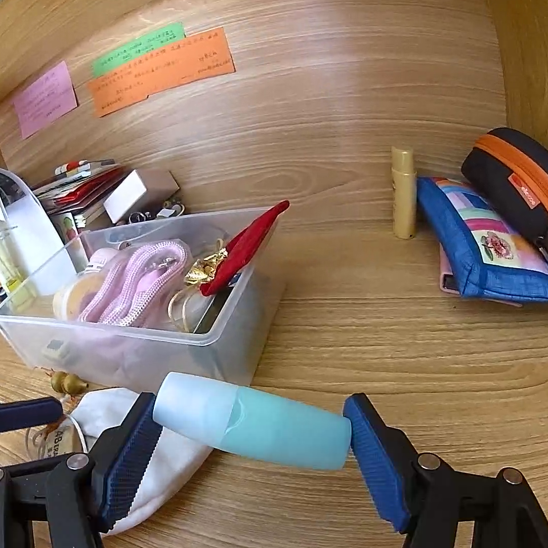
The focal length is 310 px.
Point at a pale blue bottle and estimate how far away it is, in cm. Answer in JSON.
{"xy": [256, 427], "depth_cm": 10.0}
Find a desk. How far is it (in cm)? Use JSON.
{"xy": [408, 389], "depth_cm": 17.8}
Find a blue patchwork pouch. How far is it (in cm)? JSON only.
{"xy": [494, 247], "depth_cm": 17.3}
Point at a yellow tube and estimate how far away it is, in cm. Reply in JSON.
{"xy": [403, 197], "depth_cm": 28.0}
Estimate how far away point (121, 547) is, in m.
0.133
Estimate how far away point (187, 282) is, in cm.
24.3
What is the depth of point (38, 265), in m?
0.379
